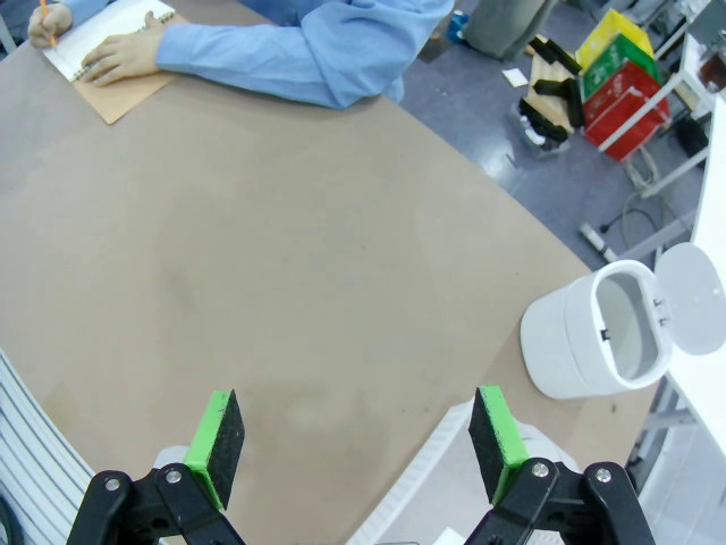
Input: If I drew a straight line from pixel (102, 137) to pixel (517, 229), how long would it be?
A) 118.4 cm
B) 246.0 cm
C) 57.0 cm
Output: C
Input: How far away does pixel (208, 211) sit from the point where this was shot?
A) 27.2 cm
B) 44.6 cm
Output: B
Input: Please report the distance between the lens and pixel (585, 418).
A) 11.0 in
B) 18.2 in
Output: B
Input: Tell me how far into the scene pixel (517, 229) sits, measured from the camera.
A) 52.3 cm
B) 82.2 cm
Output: A
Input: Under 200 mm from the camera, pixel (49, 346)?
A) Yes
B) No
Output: B
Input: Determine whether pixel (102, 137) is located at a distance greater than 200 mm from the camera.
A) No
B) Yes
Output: B
